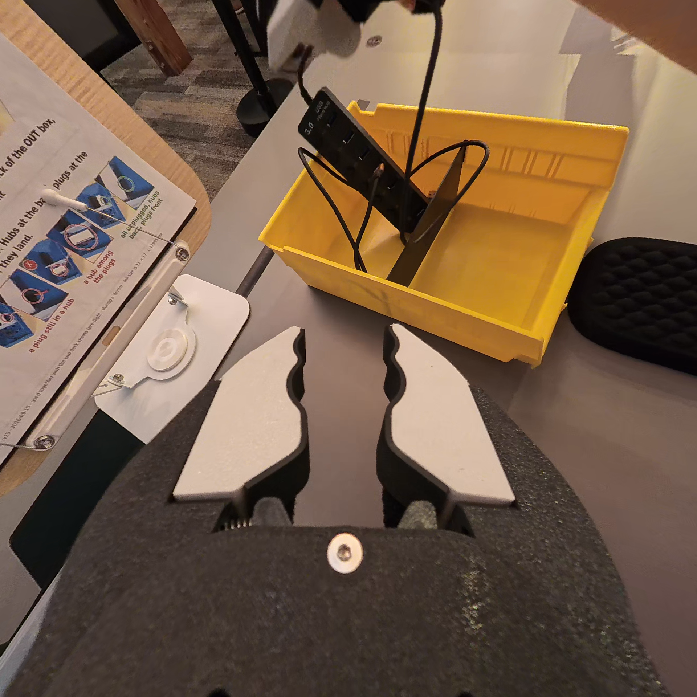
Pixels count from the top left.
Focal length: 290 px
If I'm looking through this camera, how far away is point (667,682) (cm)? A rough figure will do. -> About 21 cm
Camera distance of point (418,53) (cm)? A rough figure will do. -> About 51 cm
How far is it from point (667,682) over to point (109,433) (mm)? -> About 592 mm
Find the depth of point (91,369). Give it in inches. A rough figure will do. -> About 10 in
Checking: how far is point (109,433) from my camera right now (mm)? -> About 393 mm
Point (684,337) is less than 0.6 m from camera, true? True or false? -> True
